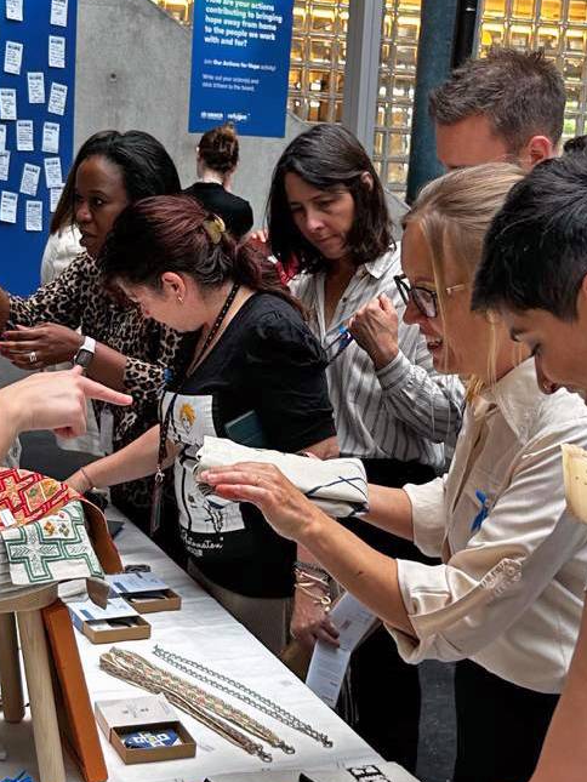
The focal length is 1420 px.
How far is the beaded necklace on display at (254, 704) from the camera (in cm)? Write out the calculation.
Edges: (152, 648), (333, 743)
Actual size ≈ 35.0 cm
Size in pixels = sqrt((333 - 152)^2 + (743 - 648)^2) = 204 px
Distance = focal length * actual size / size in pixels = 1420 * 35.0 / 204 = 243.6 cm
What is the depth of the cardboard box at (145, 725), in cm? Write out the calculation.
Edges: (96, 704), (194, 756)
Actual size ≈ 17.4 cm
Size in pixels = sqrt((194 - 96)^2 + (756 - 704)^2) = 111 px
Distance = focal length * actual size / size in pixels = 1420 * 17.4 / 111 = 222.6 cm
